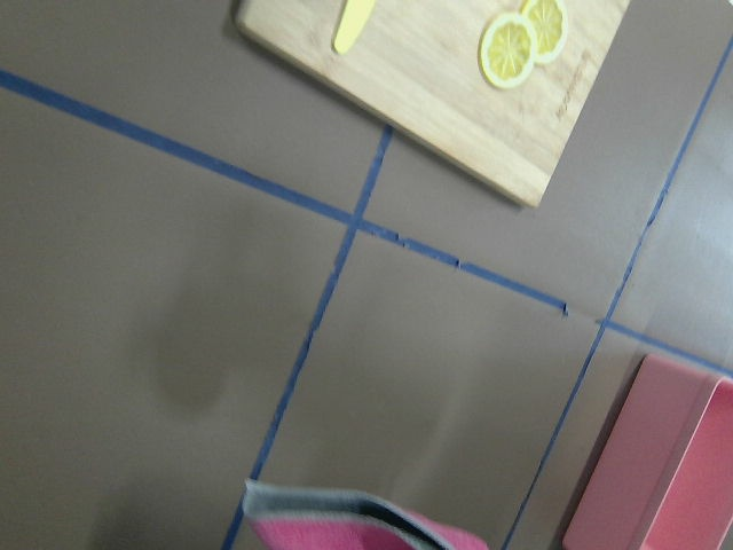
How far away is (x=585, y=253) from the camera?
0.623 metres

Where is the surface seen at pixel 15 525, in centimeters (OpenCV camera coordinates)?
(-26.1, 18.4, 39.3)

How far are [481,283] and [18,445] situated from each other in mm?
424

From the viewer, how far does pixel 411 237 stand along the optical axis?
1.627ft

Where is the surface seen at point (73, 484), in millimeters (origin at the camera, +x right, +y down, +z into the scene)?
(-224, 157, 406)

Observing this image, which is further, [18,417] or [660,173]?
[660,173]

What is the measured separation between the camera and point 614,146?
23.45 inches

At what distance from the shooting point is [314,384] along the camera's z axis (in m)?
0.487

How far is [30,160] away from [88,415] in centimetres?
18.7

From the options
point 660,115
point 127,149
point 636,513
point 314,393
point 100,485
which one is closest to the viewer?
point 127,149

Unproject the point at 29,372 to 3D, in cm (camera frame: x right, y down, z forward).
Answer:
(-23.5, 6.6, 37.0)

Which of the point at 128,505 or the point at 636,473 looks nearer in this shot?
the point at 128,505

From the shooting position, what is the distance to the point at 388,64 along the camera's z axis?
0.420 m

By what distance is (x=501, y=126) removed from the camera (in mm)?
491

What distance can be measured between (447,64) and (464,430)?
387mm

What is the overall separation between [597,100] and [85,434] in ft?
1.877

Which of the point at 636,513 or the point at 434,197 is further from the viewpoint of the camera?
the point at 636,513

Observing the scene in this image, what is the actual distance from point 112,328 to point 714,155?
2.416ft

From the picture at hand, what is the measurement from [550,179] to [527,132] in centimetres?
7.5

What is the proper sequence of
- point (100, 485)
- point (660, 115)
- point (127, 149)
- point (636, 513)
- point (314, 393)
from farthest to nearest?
point (636, 513) > point (660, 115) > point (314, 393) > point (100, 485) > point (127, 149)

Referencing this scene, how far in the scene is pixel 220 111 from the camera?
38.3 centimetres

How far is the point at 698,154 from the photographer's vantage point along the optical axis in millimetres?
676

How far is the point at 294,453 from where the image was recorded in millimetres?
498
